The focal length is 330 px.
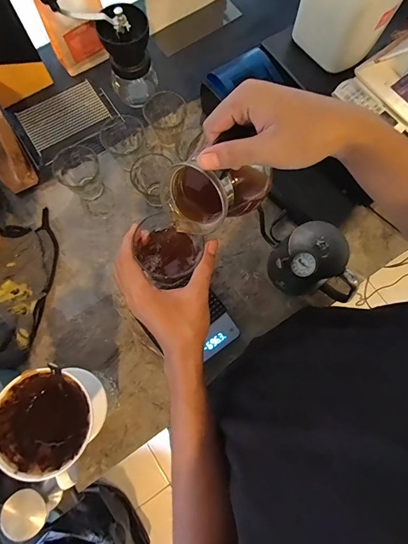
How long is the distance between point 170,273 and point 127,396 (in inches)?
11.25

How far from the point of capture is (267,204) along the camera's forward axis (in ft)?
2.116

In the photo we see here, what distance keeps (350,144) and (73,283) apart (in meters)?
0.504

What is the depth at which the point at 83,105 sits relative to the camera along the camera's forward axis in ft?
2.067

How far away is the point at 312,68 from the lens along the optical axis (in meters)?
0.601

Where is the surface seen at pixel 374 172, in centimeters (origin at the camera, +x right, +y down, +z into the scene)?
(15.3, -9.0, 29.4)

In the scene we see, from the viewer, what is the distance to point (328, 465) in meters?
0.203

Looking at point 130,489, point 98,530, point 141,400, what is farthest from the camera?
point 130,489

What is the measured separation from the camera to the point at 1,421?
38.8cm

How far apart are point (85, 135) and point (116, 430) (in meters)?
0.534

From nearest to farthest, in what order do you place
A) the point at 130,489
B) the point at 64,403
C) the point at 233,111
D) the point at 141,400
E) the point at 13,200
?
the point at 233,111 → the point at 64,403 → the point at 141,400 → the point at 13,200 → the point at 130,489

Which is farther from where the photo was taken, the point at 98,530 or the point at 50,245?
the point at 98,530

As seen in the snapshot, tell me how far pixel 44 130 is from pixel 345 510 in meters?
0.691

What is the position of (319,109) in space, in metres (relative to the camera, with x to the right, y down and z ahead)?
(0.092, -0.129, 0.257)

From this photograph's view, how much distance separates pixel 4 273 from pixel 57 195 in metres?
0.175

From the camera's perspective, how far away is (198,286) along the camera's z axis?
36.3 centimetres

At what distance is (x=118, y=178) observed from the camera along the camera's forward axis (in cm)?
65.9

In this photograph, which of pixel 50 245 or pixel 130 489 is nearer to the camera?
pixel 50 245

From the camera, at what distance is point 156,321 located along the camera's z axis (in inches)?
13.91

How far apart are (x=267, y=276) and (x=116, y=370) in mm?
310

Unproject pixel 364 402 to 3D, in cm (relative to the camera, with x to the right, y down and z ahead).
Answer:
(10.3, 8.4, 21.8)

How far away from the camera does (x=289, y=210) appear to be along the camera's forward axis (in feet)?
2.050
